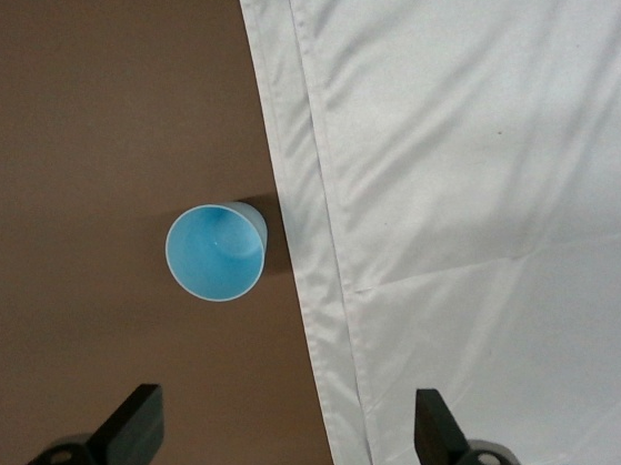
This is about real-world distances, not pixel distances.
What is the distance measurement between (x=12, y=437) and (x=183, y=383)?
21.3 centimetres

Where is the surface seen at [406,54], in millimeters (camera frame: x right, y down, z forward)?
(81, -150, 366)

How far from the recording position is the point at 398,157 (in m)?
0.39

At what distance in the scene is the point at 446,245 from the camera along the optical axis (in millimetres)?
400

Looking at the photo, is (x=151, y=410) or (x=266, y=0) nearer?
(x=151, y=410)

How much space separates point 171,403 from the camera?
455mm

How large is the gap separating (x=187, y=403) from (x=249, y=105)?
31.2 centimetres

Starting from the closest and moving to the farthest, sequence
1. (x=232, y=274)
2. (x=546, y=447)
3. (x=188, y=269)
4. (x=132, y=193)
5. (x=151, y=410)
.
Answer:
(x=151, y=410) < (x=188, y=269) < (x=232, y=274) < (x=132, y=193) < (x=546, y=447)

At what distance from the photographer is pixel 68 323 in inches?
17.30

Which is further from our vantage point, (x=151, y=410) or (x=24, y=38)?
(x=24, y=38)

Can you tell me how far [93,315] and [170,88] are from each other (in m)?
0.24

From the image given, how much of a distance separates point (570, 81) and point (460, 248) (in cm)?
16.8

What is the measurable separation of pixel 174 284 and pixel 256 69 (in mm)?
217

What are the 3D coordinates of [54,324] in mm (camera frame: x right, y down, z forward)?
(-263, 95, 441)

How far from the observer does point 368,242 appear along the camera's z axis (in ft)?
1.32

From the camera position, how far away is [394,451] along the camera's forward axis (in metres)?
0.45

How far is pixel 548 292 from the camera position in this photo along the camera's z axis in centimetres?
40.5

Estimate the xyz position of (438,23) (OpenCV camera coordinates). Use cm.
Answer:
(10.6, -17.3, 35.9)

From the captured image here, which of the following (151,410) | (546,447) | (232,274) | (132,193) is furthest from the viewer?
(546,447)

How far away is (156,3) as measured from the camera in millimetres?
368

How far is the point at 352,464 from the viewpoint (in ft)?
1.50

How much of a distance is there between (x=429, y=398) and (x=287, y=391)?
13.13 inches
